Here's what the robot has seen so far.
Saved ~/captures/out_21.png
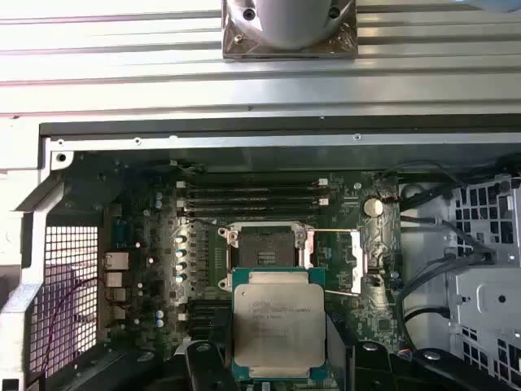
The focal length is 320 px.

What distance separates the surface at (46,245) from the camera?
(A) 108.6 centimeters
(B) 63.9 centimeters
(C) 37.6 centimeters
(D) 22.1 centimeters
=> D
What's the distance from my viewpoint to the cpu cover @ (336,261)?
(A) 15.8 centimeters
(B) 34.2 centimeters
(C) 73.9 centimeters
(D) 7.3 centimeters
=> B
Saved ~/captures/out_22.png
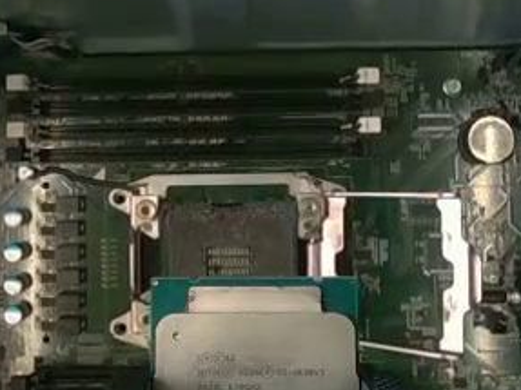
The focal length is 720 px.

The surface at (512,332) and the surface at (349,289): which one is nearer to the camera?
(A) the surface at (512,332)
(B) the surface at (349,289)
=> B
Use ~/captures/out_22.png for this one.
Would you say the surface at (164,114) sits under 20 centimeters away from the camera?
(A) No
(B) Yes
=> A
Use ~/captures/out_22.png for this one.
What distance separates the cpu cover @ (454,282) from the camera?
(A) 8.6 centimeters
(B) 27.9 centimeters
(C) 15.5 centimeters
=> B
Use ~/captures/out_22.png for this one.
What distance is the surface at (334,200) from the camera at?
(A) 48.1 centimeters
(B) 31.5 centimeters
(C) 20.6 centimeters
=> B
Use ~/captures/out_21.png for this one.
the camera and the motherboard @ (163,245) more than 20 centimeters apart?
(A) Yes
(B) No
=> A
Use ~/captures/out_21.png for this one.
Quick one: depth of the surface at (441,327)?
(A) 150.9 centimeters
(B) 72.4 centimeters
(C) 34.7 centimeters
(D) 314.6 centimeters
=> C
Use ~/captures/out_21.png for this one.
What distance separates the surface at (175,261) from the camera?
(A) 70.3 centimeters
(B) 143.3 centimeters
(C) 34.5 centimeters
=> C
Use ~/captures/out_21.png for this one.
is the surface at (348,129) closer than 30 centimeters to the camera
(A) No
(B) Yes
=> B
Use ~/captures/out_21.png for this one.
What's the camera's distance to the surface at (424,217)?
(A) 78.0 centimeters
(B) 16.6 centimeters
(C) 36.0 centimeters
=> C
